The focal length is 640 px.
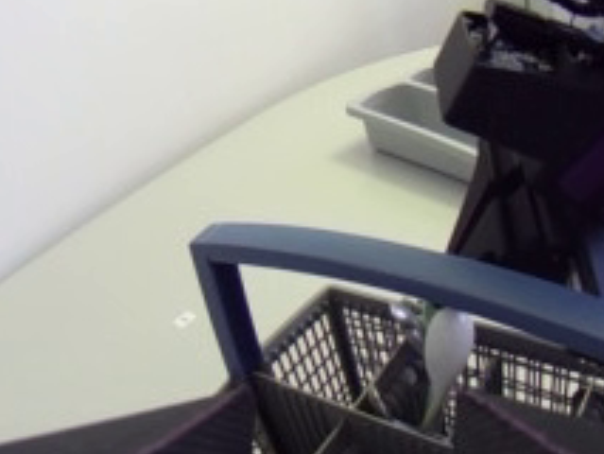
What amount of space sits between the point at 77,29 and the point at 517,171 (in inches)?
24.08

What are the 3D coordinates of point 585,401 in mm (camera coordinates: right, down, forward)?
(136, 85, 281)

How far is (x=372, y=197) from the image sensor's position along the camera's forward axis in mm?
662

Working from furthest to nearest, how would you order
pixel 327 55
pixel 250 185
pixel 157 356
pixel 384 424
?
pixel 327 55, pixel 250 185, pixel 157 356, pixel 384 424

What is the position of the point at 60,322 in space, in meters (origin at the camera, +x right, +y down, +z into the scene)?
(-0.239, 0.093, 0.600)

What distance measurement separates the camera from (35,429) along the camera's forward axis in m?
0.484

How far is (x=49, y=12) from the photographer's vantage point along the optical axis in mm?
678

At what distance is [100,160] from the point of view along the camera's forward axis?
776 mm

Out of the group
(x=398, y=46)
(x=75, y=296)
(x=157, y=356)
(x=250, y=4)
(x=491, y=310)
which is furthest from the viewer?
(x=398, y=46)

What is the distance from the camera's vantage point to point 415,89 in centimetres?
73.7

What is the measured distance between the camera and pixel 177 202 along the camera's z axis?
2.453 feet

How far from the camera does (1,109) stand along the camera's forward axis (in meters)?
0.666

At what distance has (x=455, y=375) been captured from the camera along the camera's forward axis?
1.000ft

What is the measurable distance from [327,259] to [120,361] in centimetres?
37.2

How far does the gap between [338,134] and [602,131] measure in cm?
60.2

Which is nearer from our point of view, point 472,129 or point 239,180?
point 472,129

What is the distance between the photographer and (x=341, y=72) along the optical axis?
103.9 cm

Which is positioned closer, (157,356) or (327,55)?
(157,356)

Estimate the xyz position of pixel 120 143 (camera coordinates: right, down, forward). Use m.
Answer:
(-0.231, -0.106, 0.790)

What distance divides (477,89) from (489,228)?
0.238ft

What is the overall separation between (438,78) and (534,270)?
81 mm

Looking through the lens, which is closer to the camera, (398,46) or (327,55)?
(327,55)

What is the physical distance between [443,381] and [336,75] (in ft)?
2.613
